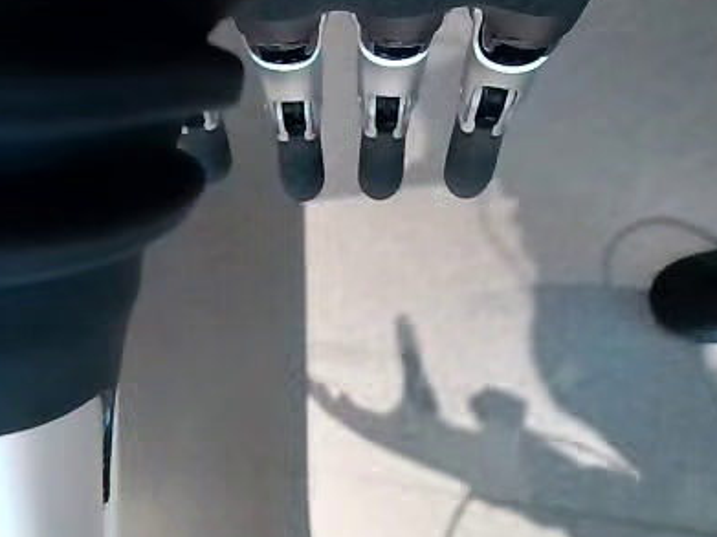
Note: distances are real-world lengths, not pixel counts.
Any idea how far point column 615, row 391 is from point column 639, row 121?
about 21.1 cm
Length of the straight line joining point column 534, row 244 and point column 204, row 37?
about 45.7 cm
Length of the straight line joining point column 314, row 521 and point column 708, row 316?
about 38.0 cm
In this picture, how far from the camera is point column 204, row 37?
about 6.9 cm
Camera distance of point column 708, row 316?
about 44.7 cm
Let me know the depth of point column 314, row 521.
about 54.7 cm
Please report the distance between the lens and point column 615, row 391.
about 48.3 cm
distance from camera to point column 639, row 121?
about 47.3 cm
